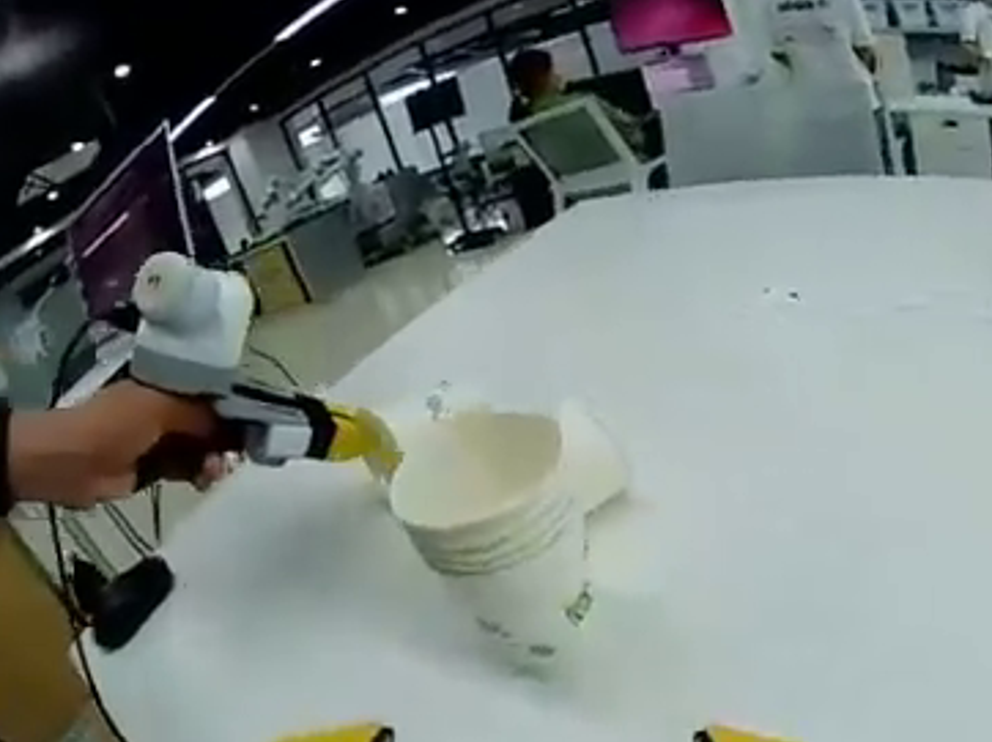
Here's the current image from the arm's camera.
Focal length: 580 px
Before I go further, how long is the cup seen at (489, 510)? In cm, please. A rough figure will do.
12 cm
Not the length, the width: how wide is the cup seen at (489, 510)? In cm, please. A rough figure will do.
6 cm
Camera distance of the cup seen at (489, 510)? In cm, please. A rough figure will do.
20 cm
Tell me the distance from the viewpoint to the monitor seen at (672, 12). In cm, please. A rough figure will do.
212 cm
